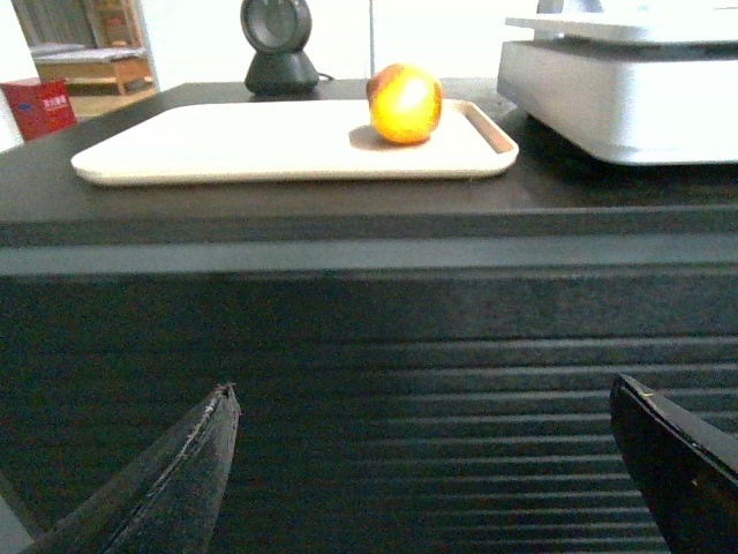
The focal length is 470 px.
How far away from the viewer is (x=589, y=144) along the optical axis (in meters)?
0.286

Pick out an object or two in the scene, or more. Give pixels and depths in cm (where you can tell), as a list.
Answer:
- mango (405,103): 34.6 cm
- tray (208,146)
- stand (278,46): 61.2 cm

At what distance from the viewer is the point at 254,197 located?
0.957ft

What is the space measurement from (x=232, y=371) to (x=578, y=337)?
22.6cm

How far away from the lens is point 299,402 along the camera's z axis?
0.319 meters

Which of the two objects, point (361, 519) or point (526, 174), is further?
point (361, 519)

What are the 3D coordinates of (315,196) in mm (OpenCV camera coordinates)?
(-40, -55, 289)

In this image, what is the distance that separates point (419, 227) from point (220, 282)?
0.400 ft

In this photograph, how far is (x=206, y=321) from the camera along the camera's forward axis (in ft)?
0.951

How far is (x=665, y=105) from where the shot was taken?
254 millimetres

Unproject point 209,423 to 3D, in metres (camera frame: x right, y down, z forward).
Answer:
(-0.031, 0.025, 0.085)

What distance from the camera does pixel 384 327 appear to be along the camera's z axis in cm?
29.1

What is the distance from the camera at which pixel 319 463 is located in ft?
1.154

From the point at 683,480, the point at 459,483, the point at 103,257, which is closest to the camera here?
the point at 683,480

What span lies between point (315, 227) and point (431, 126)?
0.512 feet

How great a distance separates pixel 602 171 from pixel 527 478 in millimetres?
238

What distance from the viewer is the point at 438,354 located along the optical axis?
0.994 ft

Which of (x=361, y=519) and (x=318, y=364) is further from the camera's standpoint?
(x=361, y=519)
